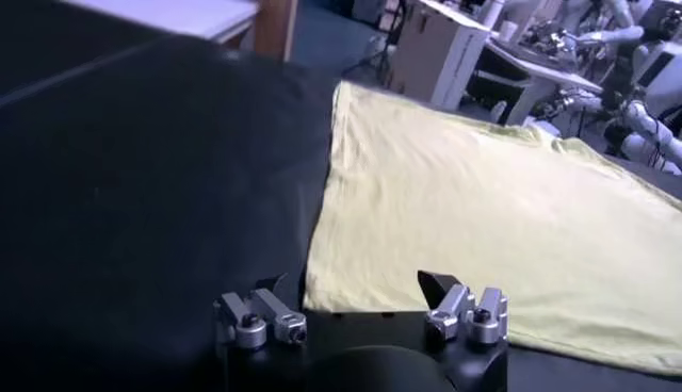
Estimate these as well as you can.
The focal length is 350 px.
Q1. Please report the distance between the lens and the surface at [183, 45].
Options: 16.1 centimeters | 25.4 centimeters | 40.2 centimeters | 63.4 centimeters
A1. 63.4 centimeters

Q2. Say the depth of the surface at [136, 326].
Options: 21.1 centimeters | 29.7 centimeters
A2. 21.1 centimeters

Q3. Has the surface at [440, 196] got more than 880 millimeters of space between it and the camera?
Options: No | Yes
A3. No

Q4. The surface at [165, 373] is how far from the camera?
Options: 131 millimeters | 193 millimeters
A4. 193 millimeters

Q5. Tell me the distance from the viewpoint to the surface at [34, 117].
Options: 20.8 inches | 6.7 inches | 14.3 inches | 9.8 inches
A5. 14.3 inches

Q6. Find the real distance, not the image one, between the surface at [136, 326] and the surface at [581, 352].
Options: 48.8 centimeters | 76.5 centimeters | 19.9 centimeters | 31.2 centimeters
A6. 31.2 centimeters

